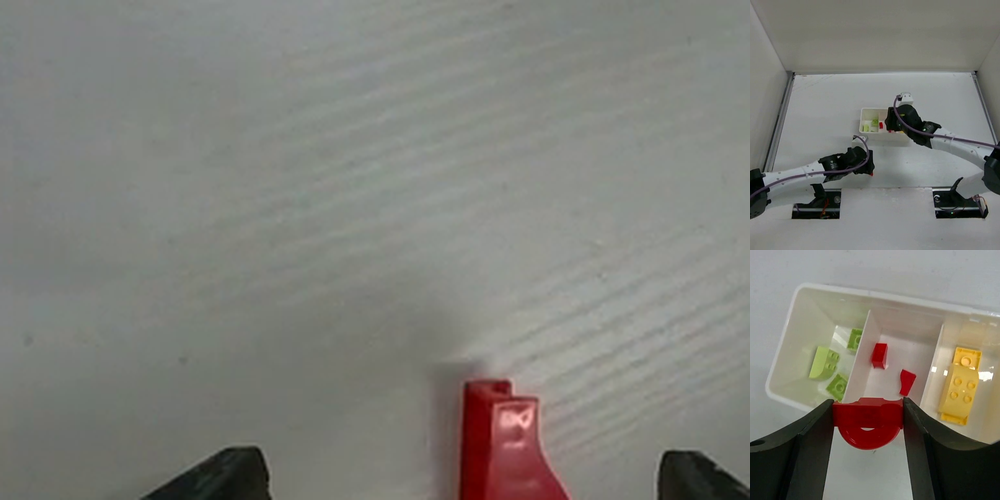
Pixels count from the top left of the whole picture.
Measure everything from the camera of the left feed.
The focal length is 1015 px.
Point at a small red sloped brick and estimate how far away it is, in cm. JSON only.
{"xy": [516, 478], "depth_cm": 18.7}
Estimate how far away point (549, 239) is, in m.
0.20
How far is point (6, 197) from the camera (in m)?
0.16
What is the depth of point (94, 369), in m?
0.17
